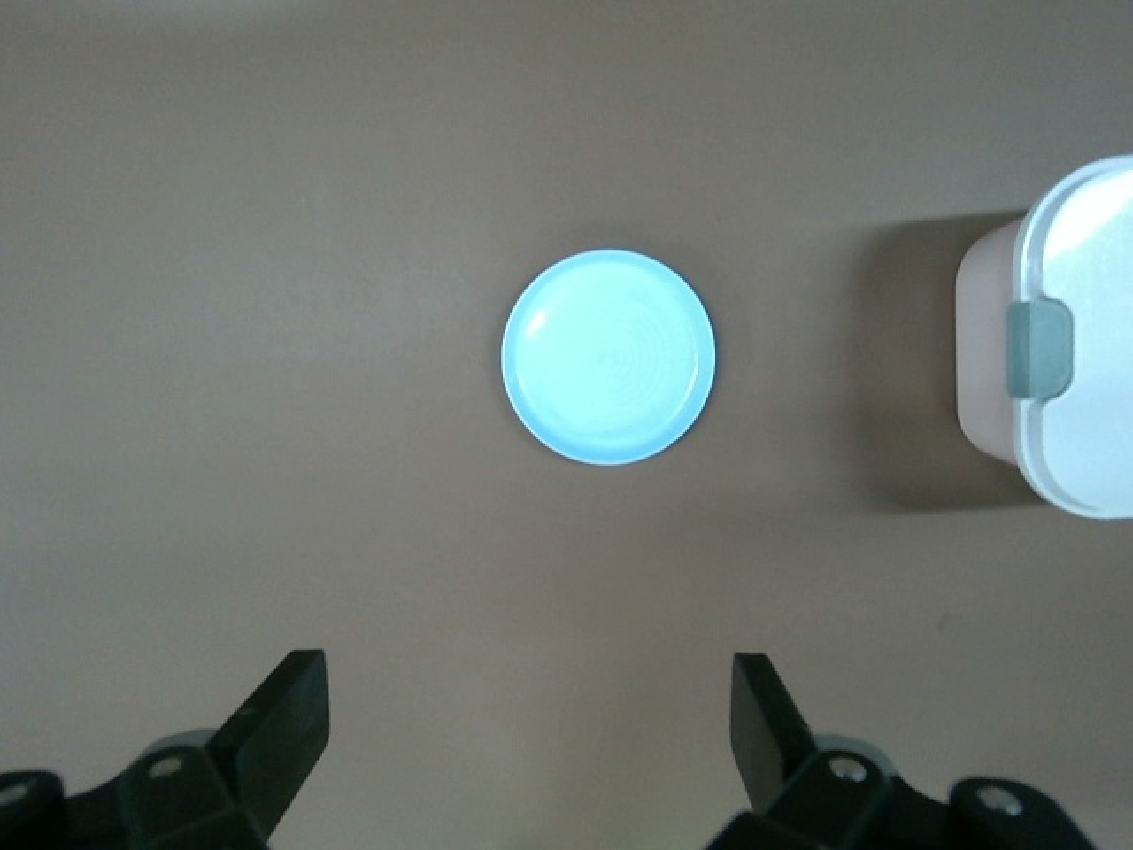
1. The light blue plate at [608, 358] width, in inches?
approximately 7.3in
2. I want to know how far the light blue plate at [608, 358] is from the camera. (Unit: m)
approximately 0.611m
